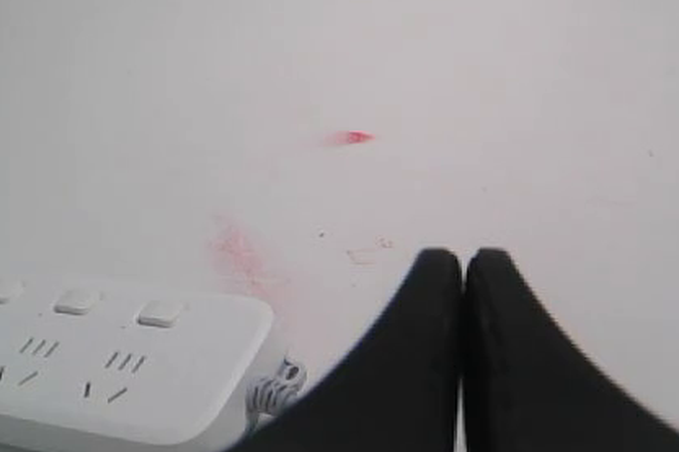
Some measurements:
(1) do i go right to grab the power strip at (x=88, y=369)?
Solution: nope
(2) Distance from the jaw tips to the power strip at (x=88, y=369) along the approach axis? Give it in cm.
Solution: 16.2 centimetres
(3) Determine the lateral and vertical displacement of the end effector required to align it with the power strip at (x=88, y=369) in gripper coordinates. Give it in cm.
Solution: left 14.1 centimetres / down 12.6 centimetres
